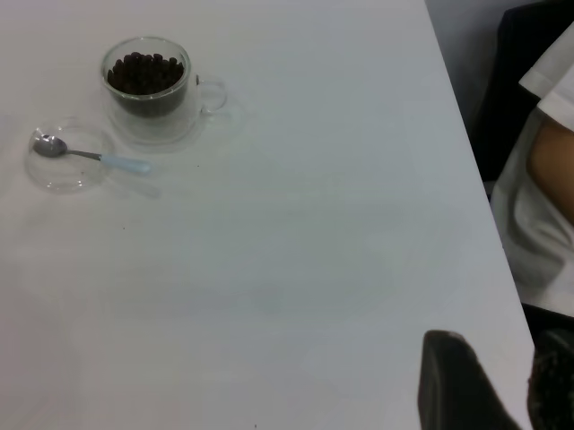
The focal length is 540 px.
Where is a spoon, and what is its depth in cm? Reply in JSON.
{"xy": [50, 147], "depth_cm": 56.7}
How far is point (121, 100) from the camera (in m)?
0.528
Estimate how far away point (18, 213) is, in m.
0.529
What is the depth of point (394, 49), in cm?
68.1
